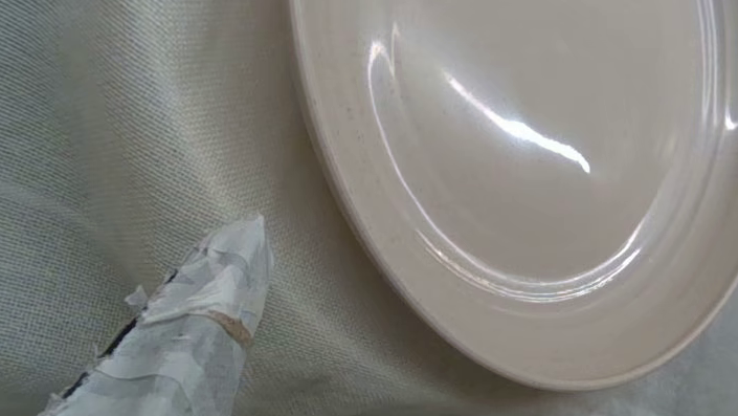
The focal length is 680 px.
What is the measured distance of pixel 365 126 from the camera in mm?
150

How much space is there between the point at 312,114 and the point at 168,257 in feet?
0.14

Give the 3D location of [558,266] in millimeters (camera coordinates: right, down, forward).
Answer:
(55, 17, 191)

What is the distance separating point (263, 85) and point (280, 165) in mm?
16

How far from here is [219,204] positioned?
0.14 m

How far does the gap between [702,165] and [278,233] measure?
0.16m

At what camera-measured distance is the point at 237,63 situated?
0.464 ft

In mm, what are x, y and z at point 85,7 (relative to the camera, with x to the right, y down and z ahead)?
(-52, -37, 139)

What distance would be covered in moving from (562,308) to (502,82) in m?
0.07

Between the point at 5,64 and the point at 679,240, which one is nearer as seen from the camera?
the point at 5,64

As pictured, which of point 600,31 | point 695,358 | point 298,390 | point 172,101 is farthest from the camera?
point 695,358

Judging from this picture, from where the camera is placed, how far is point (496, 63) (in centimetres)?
18.4

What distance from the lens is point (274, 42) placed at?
143mm

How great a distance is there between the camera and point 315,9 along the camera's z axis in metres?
0.14

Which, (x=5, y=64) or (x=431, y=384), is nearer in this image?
(x=5, y=64)

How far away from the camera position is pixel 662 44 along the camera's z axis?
0.708ft

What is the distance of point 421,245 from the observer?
0.507ft

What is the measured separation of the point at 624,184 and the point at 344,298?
106 millimetres

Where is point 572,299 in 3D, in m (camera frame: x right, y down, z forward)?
(0.059, 0.026, 0.190)

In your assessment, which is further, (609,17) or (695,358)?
(695,358)

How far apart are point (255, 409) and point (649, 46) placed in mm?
161

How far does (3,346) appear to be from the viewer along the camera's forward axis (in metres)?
0.15

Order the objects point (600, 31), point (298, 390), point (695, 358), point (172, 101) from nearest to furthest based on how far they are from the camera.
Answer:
point (172, 101) < point (298, 390) < point (600, 31) < point (695, 358)
